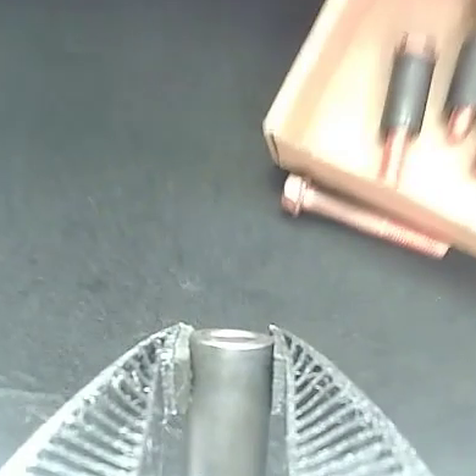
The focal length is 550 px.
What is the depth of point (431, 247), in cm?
24.3
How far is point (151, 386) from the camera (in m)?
0.11
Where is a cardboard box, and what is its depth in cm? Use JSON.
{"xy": [344, 90], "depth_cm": 26.0}
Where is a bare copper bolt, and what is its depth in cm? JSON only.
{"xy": [363, 217], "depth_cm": 24.8}
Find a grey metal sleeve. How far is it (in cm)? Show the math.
Location: (228, 430)
Edge pixels: (189, 419), (269, 422)
Span in pixels = √((269 - 189)² + (422 - 419)²) = 80 px
Physical span ≈ 1.8 cm
Depth = focal length × physical span / span in pixels = 550 × 1.8 / 80 = 12.4 cm
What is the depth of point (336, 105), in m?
0.26
